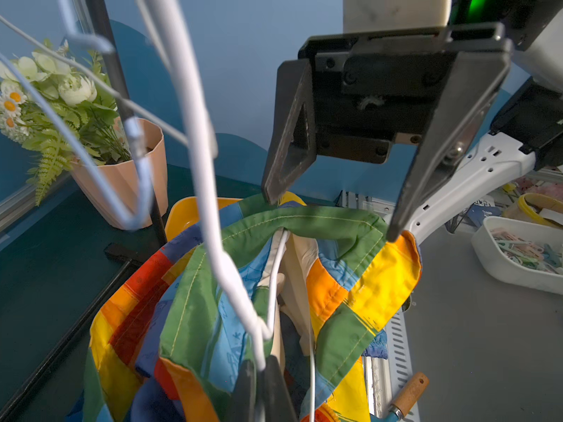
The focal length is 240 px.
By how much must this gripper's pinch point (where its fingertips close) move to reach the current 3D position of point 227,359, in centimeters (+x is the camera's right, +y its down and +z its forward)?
(-1.9, 1.7, 2.7)

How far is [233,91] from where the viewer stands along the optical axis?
2.002 ft

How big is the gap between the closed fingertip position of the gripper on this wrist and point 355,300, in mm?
78

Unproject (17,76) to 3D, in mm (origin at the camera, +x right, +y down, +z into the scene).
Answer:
(-334, -160, 275)

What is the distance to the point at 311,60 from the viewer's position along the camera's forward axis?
16.0 centimetres

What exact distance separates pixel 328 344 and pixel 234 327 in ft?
0.188

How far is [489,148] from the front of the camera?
400mm

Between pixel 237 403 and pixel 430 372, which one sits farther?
pixel 430 372

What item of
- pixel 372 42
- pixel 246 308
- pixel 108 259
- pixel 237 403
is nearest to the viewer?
pixel 237 403

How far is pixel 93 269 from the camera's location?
1.395 ft

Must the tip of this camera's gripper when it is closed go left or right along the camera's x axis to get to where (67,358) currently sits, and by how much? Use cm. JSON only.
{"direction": "left", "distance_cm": 32.7}

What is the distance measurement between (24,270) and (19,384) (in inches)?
8.02

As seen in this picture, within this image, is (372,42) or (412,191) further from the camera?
(372,42)

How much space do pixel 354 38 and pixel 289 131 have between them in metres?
0.066

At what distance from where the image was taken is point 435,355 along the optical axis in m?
0.451

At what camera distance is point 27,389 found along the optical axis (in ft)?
0.927

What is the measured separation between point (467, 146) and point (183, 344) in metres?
0.179

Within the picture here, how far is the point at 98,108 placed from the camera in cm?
33.4

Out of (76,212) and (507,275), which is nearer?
(76,212)

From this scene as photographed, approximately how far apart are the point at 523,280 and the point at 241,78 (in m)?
0.781

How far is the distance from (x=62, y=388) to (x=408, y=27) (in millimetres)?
538

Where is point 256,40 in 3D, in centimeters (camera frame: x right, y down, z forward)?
(-6.0, -35.0, 54.2)

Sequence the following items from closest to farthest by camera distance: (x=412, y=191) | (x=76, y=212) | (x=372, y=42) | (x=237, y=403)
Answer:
(x=237, y=403) < (x=412, y=191) < (x=372, y=42) < (x=76, y=212)

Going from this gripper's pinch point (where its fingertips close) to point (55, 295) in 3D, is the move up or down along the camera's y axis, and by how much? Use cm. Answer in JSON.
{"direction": "down", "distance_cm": 8.6}

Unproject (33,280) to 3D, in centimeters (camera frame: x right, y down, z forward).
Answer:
(-46.6, 12.1, 38.7)

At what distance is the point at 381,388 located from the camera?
391 millimetres

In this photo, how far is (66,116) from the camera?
1.008 feet
